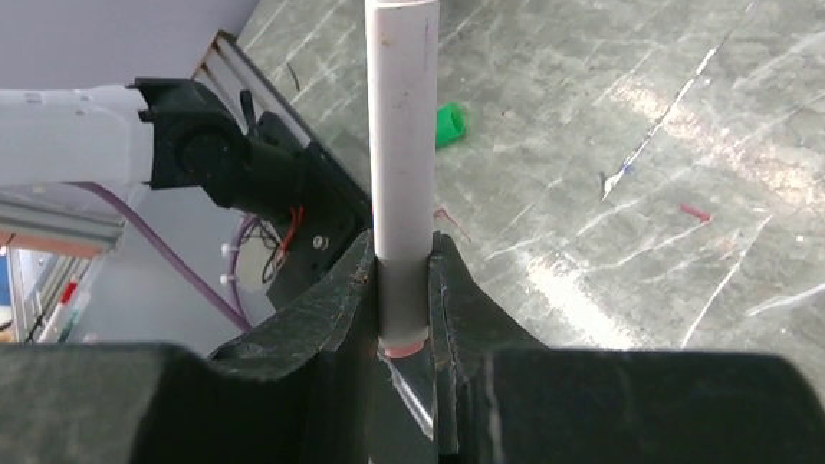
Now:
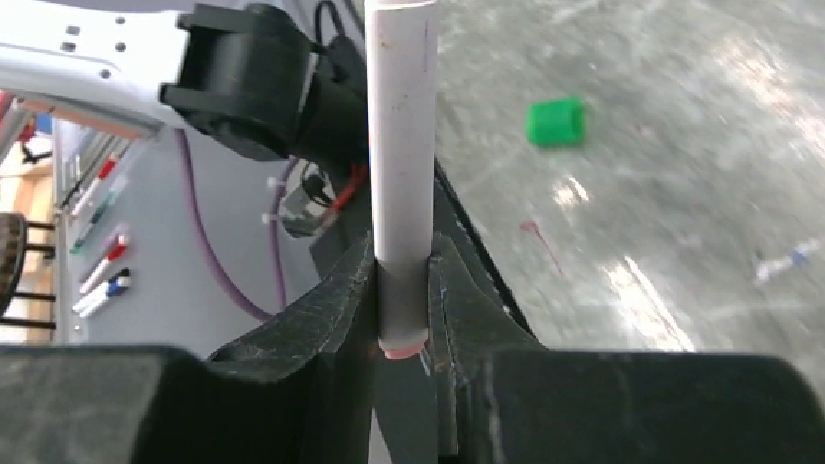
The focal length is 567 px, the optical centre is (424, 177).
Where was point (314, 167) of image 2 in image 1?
[259, 222]
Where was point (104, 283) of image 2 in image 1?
hidden
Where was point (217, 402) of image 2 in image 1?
on the gripper
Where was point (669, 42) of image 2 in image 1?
[511, 46]
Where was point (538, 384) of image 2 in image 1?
on the gripper
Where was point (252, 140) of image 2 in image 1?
moved
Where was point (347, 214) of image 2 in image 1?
[293, 254]
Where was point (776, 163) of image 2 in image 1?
[599, 107]
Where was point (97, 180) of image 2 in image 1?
[59, 306]
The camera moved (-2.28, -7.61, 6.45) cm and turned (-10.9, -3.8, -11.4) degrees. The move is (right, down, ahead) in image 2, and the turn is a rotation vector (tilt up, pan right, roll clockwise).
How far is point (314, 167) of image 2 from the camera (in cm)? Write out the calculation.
Match in image 1: (259, 222)
Lens distortion: small
Without the rotation = (259, 222) rotated by (10.9, 3.8, 11.4) degrees = (303, 85)
Parallax in y = 85 - 167 = -82 px
Pixels from centre = 85 - 177 = -92 px
Depth = (focal length × move down - pixels from centre × move ahead) / parallax = (567 × (-7.61) - (-92) × 6.45) / (-82) = (-4314.87 - (-593.4)) / (-82) = -3721.47 / (-82) = 45.4 cm
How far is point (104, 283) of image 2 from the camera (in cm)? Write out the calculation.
Match in image 1: hidden, so can't triangulate
Depth by eye ≈ 65.3 cm
